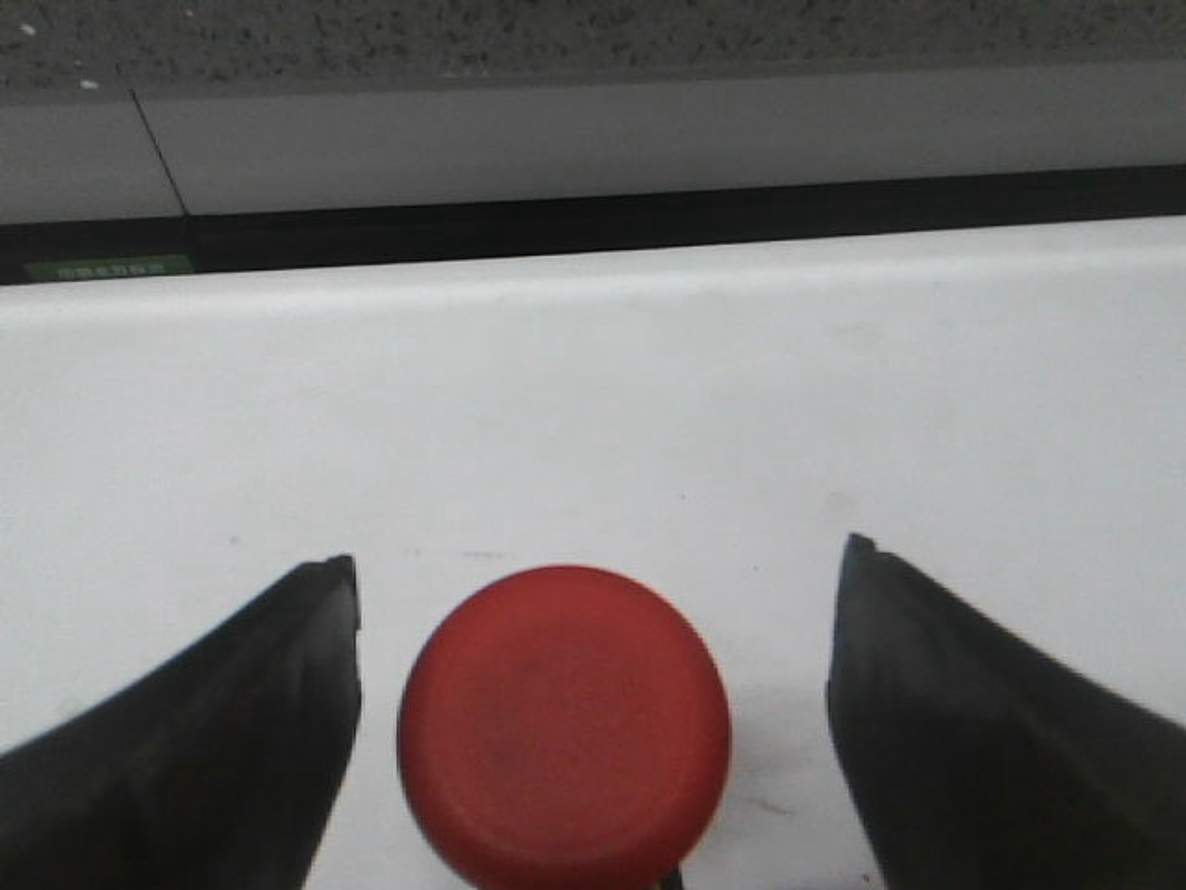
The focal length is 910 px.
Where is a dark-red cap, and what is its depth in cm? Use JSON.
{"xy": [562, 733], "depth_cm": 10.2}
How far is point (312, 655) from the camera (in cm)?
10.2
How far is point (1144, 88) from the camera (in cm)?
24.0
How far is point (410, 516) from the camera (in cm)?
20.4
